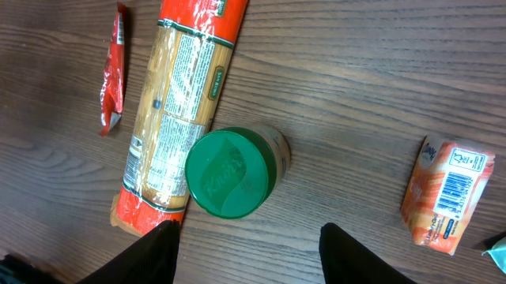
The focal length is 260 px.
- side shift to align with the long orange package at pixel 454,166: 5.1 in right
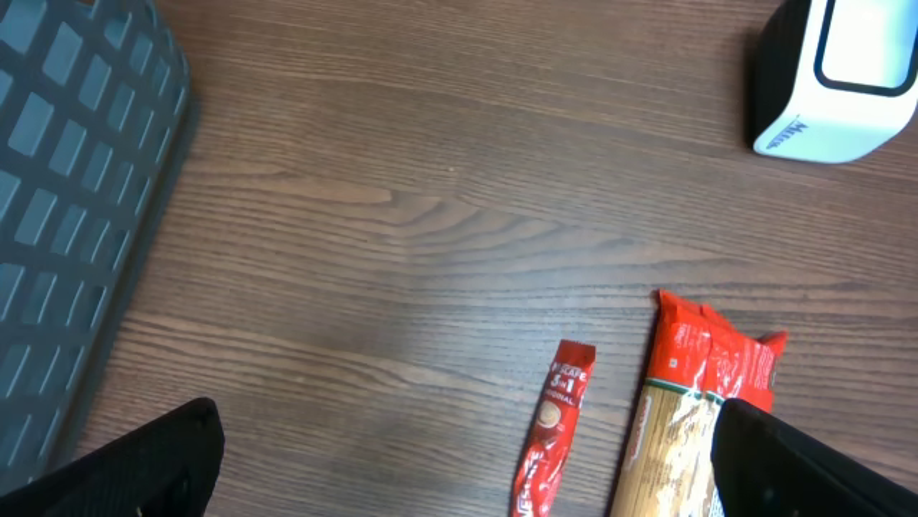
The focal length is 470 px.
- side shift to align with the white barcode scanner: 10.2 in right
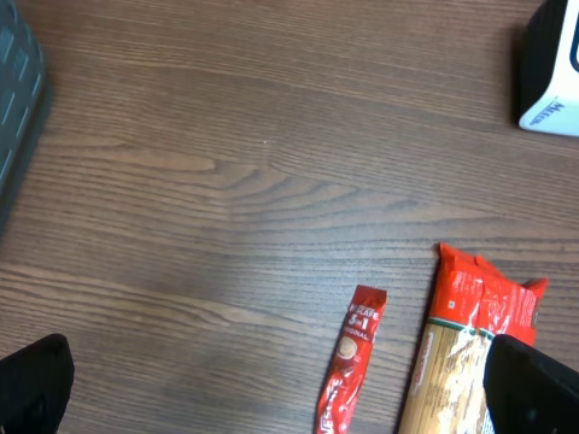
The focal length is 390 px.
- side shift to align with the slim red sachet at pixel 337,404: 2.0 in right
